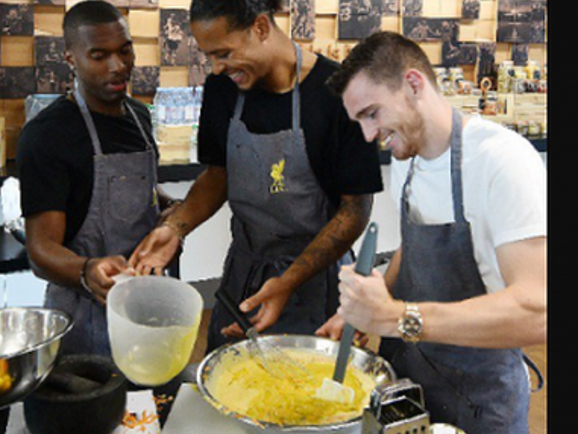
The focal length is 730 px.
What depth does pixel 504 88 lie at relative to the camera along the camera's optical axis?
808 centimetres

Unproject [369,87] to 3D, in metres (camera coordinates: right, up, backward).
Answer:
(0.21, 0.34, -2.01)

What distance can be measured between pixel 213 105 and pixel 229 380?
1.24 metres

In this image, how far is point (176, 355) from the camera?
1.51 meters

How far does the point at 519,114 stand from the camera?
710 centimetres

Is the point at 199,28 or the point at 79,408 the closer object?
the point at 79,408

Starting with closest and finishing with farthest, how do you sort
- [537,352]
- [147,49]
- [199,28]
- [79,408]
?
[79,408] < [199,28] < [537,352] < [147,49]

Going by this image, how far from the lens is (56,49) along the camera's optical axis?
5.66m

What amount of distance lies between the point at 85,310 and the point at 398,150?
1117mm

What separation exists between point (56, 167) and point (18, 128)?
11.4ft

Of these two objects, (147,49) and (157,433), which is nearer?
(157,433)

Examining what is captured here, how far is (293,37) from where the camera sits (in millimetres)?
6918

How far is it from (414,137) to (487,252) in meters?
0.35

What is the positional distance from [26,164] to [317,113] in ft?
3.21

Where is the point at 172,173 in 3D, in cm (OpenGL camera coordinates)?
(-72, 27, -454)

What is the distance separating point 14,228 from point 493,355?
8.93 feet

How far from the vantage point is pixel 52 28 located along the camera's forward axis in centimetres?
563

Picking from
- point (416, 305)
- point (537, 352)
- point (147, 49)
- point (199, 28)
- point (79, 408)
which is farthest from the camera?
point (147, 49)

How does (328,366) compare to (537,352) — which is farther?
(537,352)

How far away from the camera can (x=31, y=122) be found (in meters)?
2.43

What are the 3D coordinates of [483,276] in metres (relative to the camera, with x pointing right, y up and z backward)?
(0.50, -0.16, -2.01)

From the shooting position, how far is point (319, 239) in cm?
241

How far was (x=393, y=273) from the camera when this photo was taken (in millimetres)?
2250
